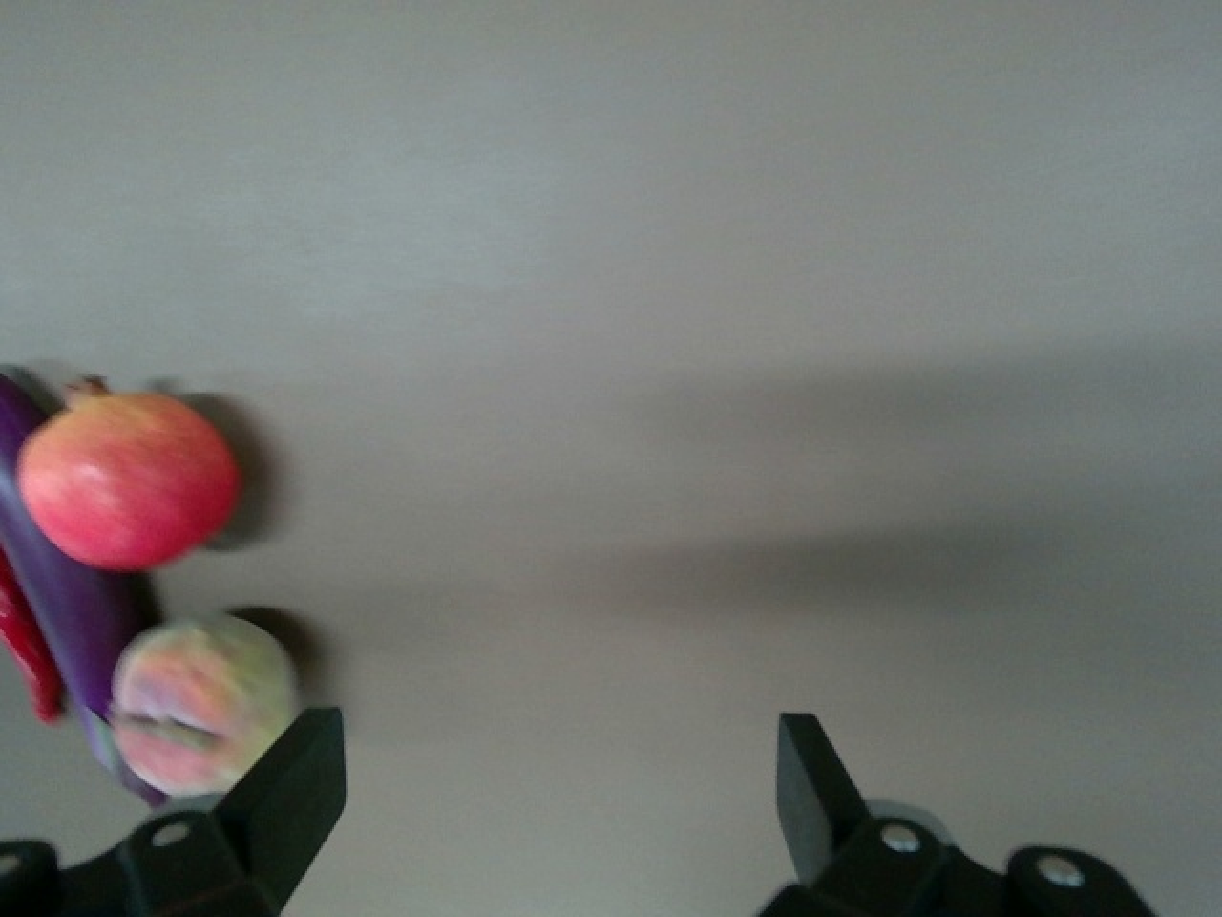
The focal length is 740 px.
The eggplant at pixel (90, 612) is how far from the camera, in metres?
0.35 m.
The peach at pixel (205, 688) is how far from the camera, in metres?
0.32 m.
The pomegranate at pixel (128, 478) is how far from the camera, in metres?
0.30 m.
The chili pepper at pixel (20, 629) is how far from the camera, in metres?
0.37 m.
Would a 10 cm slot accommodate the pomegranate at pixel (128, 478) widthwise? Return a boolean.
True
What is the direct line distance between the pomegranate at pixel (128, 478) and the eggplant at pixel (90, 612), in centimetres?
Just about 10 cm.
